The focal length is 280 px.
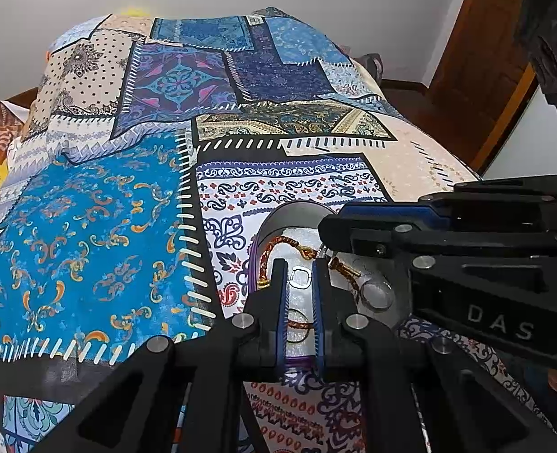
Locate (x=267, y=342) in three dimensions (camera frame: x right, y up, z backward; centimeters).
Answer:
(-0.4, -3.4, -7.7)

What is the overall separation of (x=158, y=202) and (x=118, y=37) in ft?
1.49

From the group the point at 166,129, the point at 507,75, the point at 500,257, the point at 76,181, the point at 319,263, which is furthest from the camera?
the point at 507,75

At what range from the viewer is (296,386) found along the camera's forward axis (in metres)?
0.14

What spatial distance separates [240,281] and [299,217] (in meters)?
0.06

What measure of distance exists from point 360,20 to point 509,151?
1120 mm

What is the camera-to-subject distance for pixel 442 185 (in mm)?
271

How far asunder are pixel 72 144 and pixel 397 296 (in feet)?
1.34

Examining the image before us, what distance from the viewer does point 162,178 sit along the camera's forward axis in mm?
232

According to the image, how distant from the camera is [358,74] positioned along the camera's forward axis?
1.854 feet

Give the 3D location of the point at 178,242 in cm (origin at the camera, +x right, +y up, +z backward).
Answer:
(-6.7, -1.2, -17.8)

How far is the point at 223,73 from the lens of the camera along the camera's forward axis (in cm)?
44.3

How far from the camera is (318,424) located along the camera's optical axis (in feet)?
0.40

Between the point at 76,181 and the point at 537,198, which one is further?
the point at 76,181

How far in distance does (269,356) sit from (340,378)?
21 millimetres

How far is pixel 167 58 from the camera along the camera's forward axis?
42.7cm

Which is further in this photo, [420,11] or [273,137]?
[420,11]

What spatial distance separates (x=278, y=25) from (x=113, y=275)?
2.249ft

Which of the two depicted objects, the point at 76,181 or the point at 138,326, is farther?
the point at 76,181

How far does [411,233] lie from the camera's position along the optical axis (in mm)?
94

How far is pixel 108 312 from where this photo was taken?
146 mm

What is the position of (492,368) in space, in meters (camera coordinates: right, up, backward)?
(0.142, -0.104, -0.131)

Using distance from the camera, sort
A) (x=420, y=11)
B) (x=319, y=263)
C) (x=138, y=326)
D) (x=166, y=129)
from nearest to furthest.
1. (x=319, y=263)
2. (x=138, y=326)
3. (x=166, y=129)
4. (x=420, y=11)
